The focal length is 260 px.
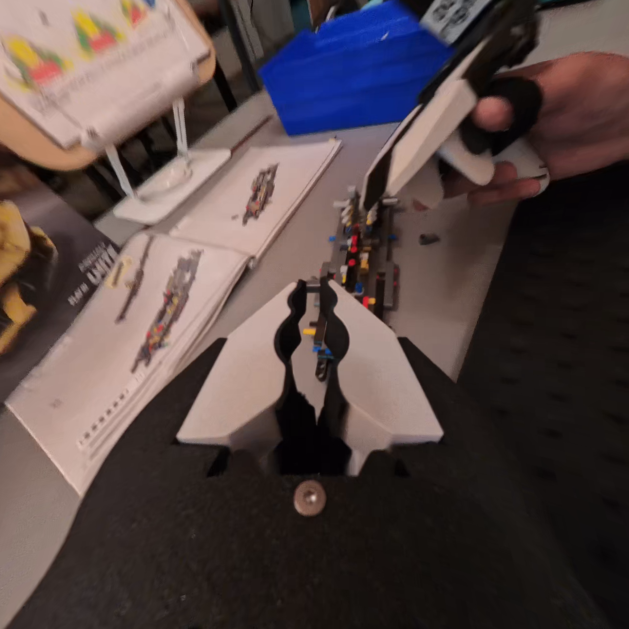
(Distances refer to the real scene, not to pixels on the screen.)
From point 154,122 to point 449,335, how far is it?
348.1cm

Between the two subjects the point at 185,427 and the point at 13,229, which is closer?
the point at 185,427

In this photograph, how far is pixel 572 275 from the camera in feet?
0.61

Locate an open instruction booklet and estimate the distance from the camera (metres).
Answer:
(190, 272), 0.322 metres

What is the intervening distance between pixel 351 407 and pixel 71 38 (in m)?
0.55

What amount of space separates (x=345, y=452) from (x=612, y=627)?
4.99 inches

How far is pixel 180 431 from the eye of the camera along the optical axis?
0.07m

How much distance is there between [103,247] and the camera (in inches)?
14.44

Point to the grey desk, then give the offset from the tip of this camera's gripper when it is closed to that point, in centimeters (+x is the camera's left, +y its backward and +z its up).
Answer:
(296,245), offset (2.2, -16.6, 6.9)

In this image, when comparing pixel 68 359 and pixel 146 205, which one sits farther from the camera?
pixel 146 205

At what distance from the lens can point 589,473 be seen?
0.13m

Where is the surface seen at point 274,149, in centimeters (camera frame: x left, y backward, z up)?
(7.3, -48.1, 30.0)

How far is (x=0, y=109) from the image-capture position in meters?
0.30

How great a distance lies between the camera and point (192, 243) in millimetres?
340

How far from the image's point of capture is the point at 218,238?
0.36m

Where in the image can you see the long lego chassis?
(366, 252)

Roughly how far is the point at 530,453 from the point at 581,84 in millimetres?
210

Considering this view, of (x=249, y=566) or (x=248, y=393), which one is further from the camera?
(x=248, y=393)

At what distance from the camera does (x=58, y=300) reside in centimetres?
32.9

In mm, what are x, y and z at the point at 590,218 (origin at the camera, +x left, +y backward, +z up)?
(-216, -207, 76)
